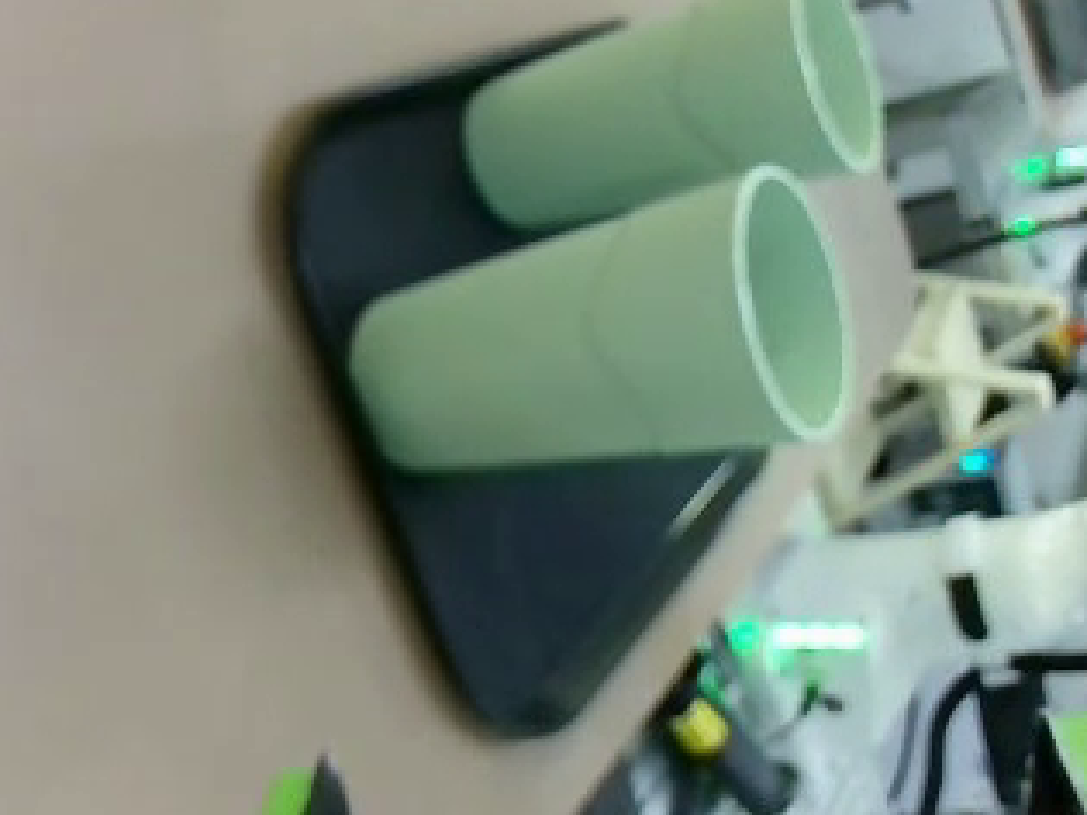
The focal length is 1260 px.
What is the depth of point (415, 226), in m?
0.492
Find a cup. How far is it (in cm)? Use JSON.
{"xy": [667, 329], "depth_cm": 36.9}
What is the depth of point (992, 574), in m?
0.939
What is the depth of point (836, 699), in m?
1.008
